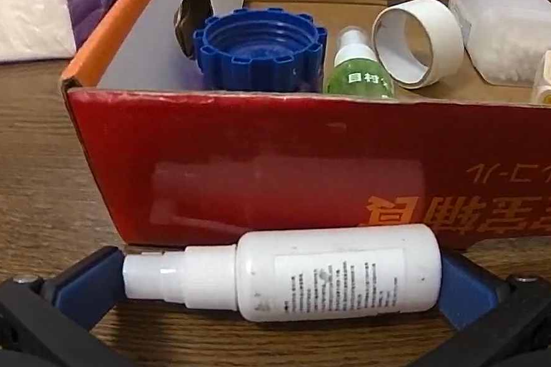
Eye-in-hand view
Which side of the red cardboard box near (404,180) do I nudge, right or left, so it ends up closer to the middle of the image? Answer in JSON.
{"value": "right"}

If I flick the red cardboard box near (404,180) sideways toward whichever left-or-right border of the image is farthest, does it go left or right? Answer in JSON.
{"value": "left"}

